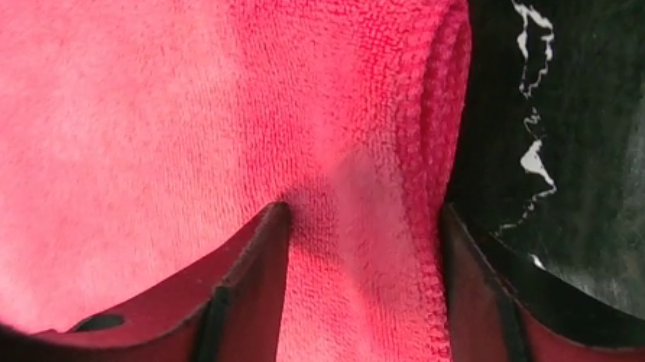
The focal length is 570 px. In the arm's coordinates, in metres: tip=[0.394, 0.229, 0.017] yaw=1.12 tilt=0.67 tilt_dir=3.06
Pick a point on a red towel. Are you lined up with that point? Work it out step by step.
Red towel: at (107, 103)
Spot straight below the gripper: (362, 219)
Offset right in the picture ≈ -0.068 m
Offset up in the picture ≈ 0.029 m
Picture right, in the arm's axes = (cos(yaw), sin(yaw)) = (cos(1.12), sin(1.12)) = (0.436, 0.900)
Picture up, in the arm's axes = (-sin(yaw), cos(yaw)) = (-0.900, 0.436)
Move = offset right × picture right + offset up × picture up = -0.068 × (0.436, 0.900) + 0.029 × (-0.900, 0.436) = (-0.056, -0.049) m
Target = tip + move = (0.394, 0.229) + (-0.056, -0.049) = (0.338, 0.180) m
Distance to move = √((-0.056)² + (-0.049)²) = 0.074 m
Lined up (within 0.02 m)? 0.074 ≥ 0.02, so no
